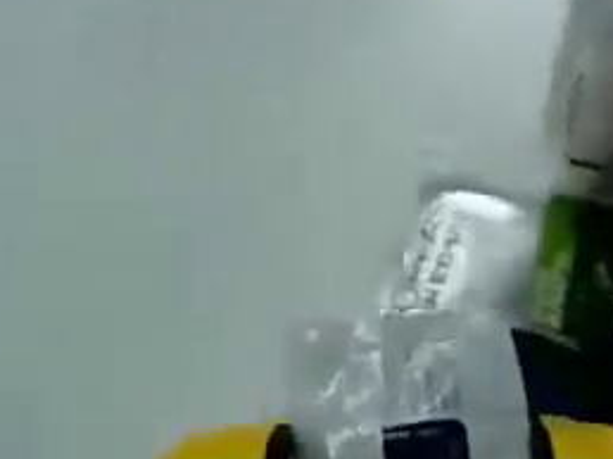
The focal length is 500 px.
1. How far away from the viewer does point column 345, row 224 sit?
Roughly 23.3 cm from the viewpoint.
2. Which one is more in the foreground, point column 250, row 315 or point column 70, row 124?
Point column 250, row 315 is the nearer one.
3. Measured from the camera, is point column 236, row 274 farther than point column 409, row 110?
No.
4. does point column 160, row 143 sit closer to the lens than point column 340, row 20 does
Yes.
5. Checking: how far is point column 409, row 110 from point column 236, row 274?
About 13.2 cm, straight-line.
